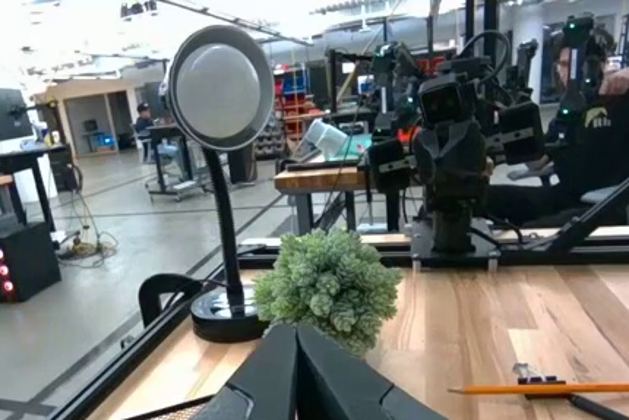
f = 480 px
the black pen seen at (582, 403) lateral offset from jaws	Right by 26cm.
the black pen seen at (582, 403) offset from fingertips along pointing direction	23cm.
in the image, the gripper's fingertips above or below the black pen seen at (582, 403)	Above.
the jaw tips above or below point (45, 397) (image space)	Above.
